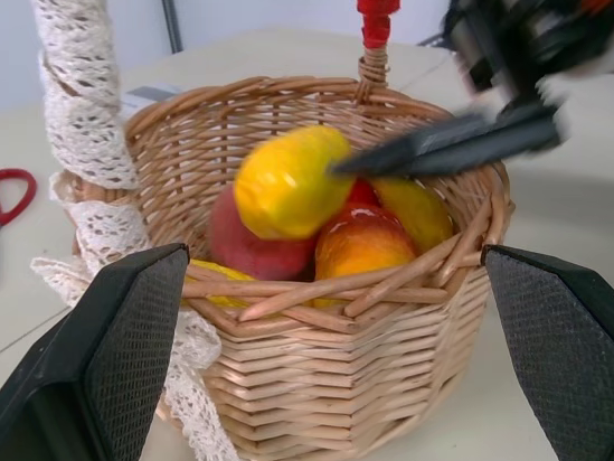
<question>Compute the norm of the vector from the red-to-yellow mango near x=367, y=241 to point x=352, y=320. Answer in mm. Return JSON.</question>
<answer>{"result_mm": 63}</answer>
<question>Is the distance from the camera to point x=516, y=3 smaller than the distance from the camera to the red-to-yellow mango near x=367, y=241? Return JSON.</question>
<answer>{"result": true}</answer>
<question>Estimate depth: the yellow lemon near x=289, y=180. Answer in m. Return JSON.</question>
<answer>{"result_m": 0.190}</answer>
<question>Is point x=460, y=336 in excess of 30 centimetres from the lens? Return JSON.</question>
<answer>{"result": false}</answer>
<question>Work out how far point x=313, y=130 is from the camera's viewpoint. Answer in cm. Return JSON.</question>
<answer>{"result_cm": 21.3}</answer>
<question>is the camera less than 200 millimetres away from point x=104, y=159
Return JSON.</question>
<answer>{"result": true}</answer>
